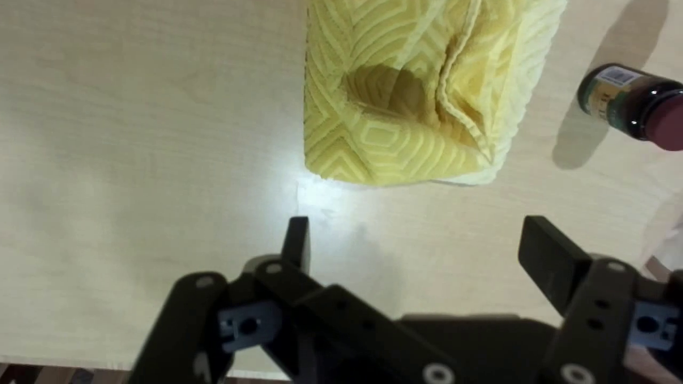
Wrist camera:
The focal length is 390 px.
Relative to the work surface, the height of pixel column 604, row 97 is 3 cm.
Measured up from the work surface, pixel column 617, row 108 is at 5 cm.
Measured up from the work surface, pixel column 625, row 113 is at 6 cm.
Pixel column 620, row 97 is 5 cm above the work surface.
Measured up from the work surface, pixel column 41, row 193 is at 0 cm.
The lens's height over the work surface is 33 cm.
